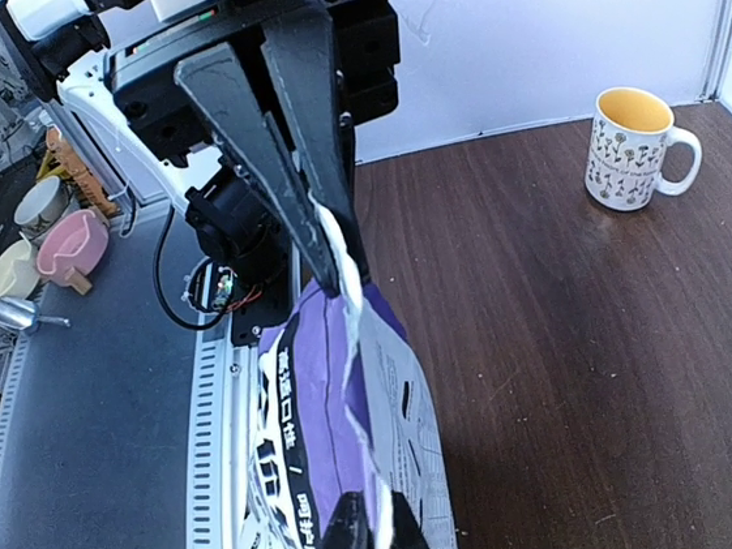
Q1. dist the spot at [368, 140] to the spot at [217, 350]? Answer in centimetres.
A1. 35.3 cm or so.

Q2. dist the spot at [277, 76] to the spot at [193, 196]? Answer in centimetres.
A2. 29.9 cm or so.

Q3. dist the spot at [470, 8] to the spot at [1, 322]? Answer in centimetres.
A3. 80.3 cm or so.

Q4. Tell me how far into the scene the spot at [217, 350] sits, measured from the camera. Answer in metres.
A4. 0.462 m from the camera.

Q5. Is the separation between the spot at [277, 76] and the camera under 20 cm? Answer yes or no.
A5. yes

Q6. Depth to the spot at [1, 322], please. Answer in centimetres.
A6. The camera is 51.4 cm from the spot at [1, 322].

